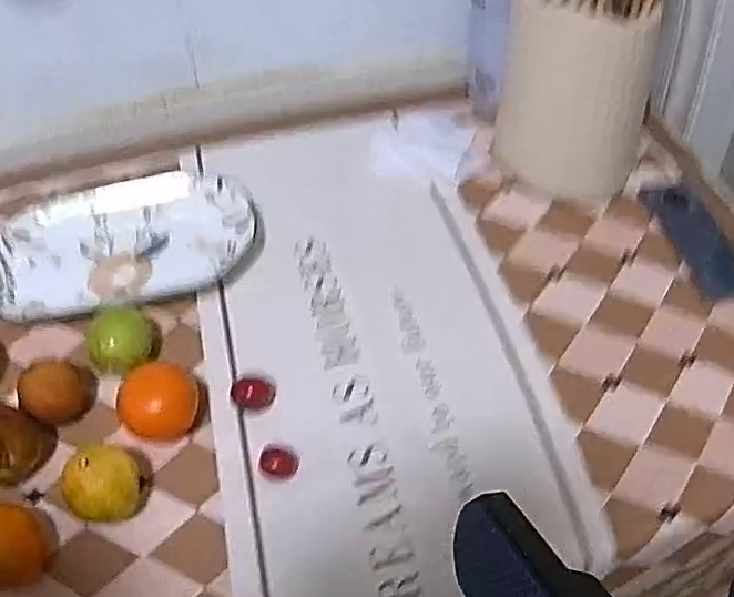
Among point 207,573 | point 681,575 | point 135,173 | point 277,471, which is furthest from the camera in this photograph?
point 135,173

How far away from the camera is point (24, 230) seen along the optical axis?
628 mm

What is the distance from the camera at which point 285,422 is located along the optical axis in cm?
51.5

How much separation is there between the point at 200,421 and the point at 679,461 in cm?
38.4

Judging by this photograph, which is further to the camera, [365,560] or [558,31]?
[558,31]

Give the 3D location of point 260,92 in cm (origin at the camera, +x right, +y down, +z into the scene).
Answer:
(-11.3, -23.2, 74.3)

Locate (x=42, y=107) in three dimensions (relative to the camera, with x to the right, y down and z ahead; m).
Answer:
(-0.351, -0.218, 0.680)

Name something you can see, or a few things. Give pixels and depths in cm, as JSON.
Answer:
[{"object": "phone", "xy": [696, 240], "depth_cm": 63.6}, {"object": "fruits", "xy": [159, 398], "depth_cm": 47.9}]

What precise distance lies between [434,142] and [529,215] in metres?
0.134

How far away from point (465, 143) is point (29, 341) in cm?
48.5

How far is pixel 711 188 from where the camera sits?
0.697m

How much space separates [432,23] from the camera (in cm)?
75.3

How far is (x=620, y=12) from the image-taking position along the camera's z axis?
0.556 meters

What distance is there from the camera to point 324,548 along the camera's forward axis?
1.476 feet

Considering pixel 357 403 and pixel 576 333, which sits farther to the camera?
pixel 576 333

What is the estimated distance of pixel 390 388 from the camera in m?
0.536

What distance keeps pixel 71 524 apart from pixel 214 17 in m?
0.520

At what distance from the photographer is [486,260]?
627 mm
